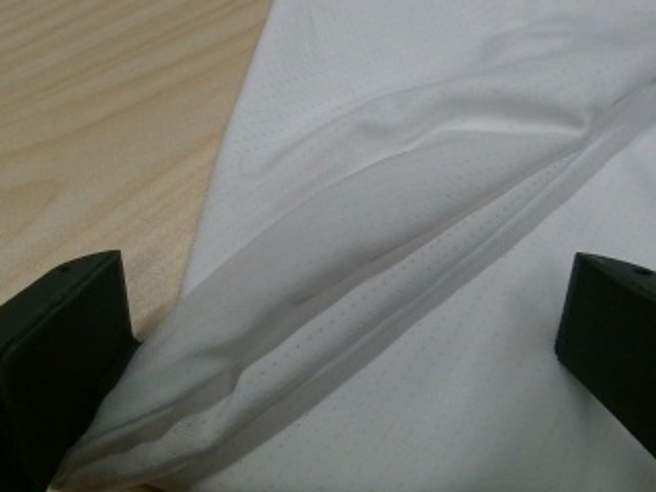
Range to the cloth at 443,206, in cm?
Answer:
The cloth at 443,206 lies at roughly 10.1 cm from the camera.
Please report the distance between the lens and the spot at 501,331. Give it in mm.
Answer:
The depth of the spot at 501,331 is 96 mm.
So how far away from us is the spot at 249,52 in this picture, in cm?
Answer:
Relative to the camera, the spot at 249,52 sits at a depth of 13.8 cm.
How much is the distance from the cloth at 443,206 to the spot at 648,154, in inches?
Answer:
distance from the cloth at 443,206 to the spot at 648,154 is roughly 2.3 in
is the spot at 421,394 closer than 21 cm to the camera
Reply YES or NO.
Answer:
YES
